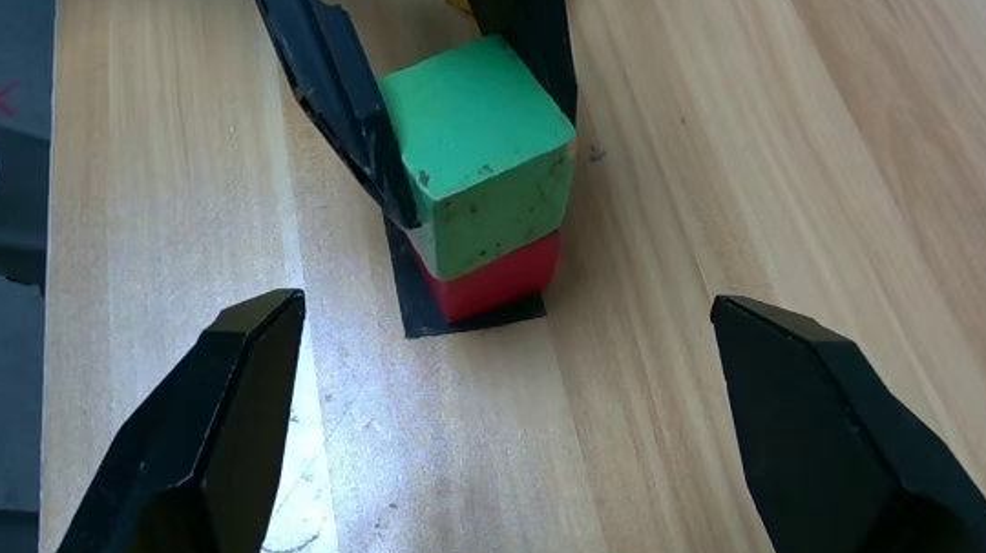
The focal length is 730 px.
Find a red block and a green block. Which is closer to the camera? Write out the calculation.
Red block: pixel (524, 272), depth: about 23.3 cm
Green block: pixel (484, 137), depth: about 17.1 cm
Compare the depths: 17.1 < 23.3
Closer to the camera: green block
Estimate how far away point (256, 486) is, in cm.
10.0
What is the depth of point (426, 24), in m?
0.30
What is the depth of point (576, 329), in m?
0.25
